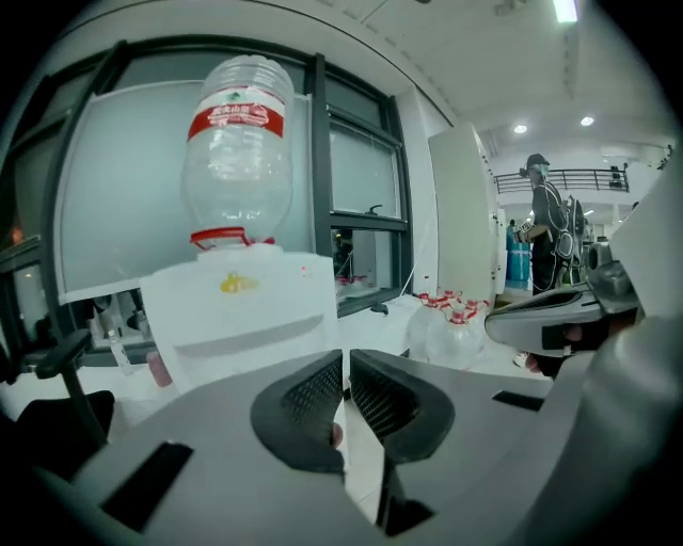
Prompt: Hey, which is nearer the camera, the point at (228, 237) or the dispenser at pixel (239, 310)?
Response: dispenser at pixel (239, 310)

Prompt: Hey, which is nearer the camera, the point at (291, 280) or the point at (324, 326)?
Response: point at (291, 280)

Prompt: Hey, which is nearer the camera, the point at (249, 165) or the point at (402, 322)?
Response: point at (249, 165)

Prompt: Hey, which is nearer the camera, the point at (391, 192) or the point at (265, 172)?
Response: point at (265, 172)

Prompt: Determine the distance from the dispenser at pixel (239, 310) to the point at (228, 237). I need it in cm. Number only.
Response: 12.2

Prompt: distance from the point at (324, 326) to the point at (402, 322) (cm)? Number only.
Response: 88.0

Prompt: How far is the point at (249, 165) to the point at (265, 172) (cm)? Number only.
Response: 3.0

